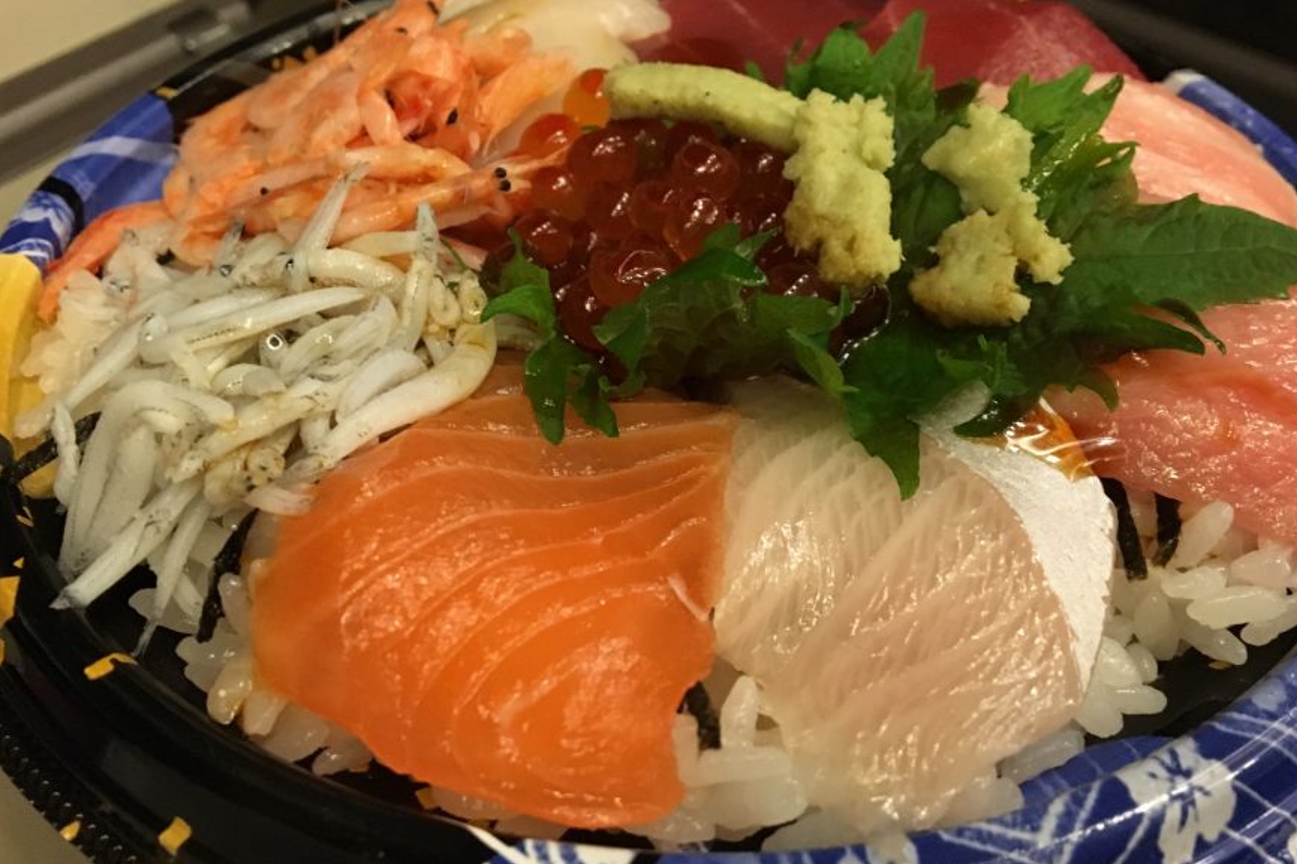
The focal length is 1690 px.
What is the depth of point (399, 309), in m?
0.199
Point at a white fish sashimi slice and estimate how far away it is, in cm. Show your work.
Pixel: (905, 605)
Opposite edges: (740, 394), (1025, 743)
Apparent size = sqrt((1025 - 740)^2 + (743 - 394)^2) = 451 px
True size: about 4.7 cm
Distance from the camera = focal length * true size / apparent size = 1690 * 4.7 / 451 = 17.6 cm
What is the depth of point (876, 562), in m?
0.180
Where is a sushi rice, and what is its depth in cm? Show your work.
Pixel: (403, 375)
Opposite edges: (27, 366), (1242, 661)
Apparent size = sqrt((1242 - 27)^2 + (661 - 366)^2) = 1250 px
True size: about 14.1 cm
Distance from the camera = focal length * true size / apparent size = 1690 * 14.1 / 1250 = 19.1 cm
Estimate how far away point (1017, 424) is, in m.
0.191
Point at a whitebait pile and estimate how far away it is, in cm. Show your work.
Pixel: (241, 387)
Opposite edges: (57, 497), (472, 249)
Apparent size = sqrt((472 - 57)^2 + (497 - 249)^2) = 483 px
True size: about 5.5 cm
Distance from the camera = focal length * true size / apparent size = 1690 * 5.5 / 483 = 19.2 cm
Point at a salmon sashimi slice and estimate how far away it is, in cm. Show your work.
Pixel: (509, 604)
Opposite edges: (256, 650), (721, 557)
Apparent size = sqrt((721 - 256)^2 + (650 - 557)^2) = 474 px
True size: about 4.9 cm
Distance from the camera = focal length * true size / apparent size = 1690 * 4.9 / 474 = 17.5 cm
